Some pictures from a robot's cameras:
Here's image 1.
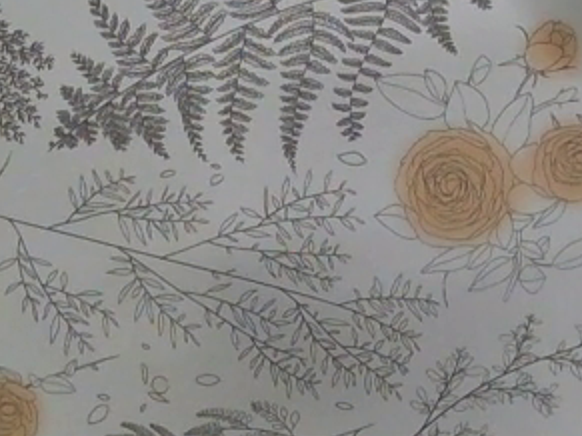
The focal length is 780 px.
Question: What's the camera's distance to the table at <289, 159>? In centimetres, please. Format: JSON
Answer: {"estimate_cm": 26.8}

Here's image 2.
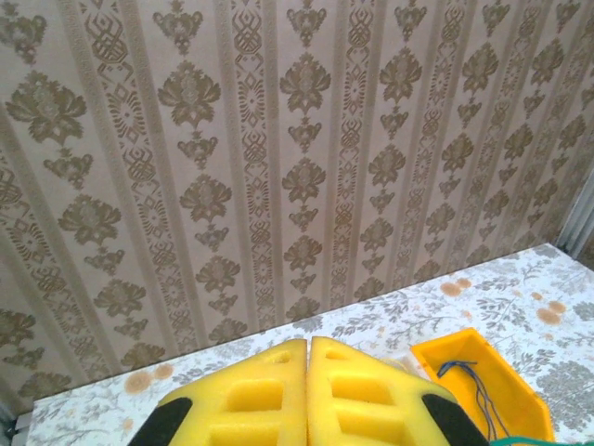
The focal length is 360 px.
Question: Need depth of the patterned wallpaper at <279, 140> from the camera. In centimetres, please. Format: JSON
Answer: {"estimate_cm": 47.9}

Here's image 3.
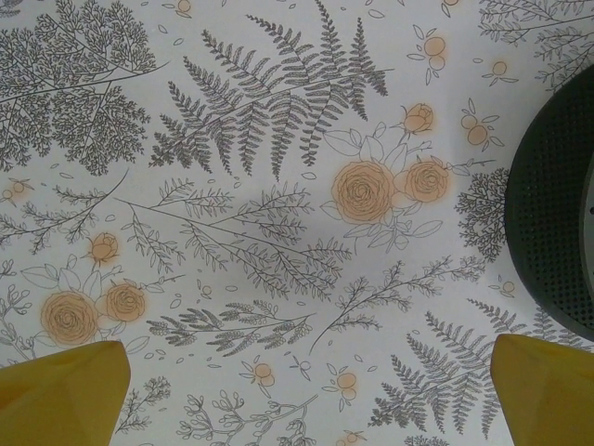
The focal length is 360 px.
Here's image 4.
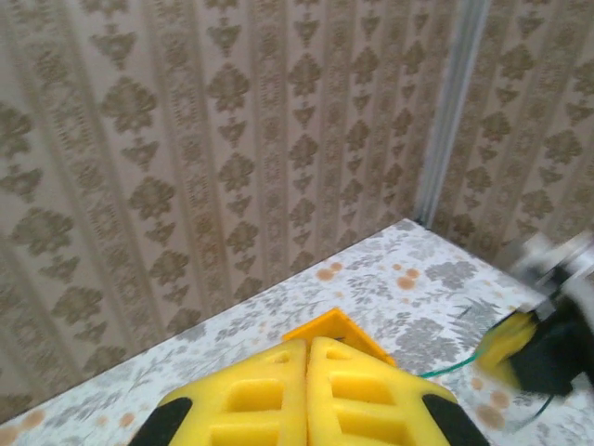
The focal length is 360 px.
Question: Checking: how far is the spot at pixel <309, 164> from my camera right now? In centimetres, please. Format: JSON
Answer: {"estimate_cm": 70.0}

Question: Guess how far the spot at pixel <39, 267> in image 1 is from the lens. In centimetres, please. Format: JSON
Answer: {"estimate_cm": 27.2}

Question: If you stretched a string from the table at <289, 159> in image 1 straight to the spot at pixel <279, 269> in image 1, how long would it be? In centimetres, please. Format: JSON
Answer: {"estimate_cm": 3.8}

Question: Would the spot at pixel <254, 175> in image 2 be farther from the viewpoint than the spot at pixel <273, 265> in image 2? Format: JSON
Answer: {"estimate": false}

